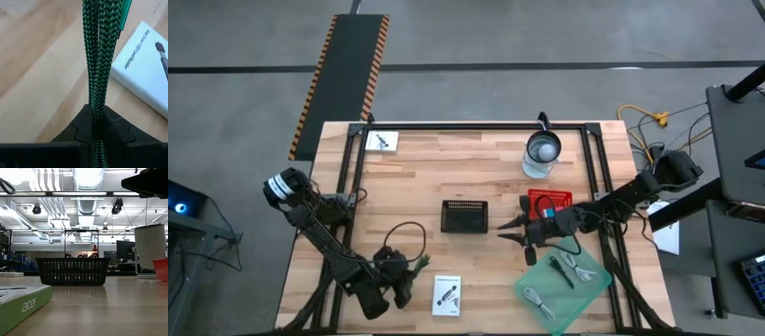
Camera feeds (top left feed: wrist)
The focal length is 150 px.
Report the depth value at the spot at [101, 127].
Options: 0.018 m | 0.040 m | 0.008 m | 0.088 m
0.088 m
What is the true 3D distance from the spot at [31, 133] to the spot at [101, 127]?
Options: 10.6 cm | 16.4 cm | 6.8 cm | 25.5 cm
6.8 cm
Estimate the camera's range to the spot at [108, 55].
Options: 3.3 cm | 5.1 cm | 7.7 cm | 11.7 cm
7.7 cm
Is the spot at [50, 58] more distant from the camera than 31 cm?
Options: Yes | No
No
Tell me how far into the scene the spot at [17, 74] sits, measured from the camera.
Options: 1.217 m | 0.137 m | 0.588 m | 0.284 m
0.137 m
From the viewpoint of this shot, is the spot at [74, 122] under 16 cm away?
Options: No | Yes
Yes
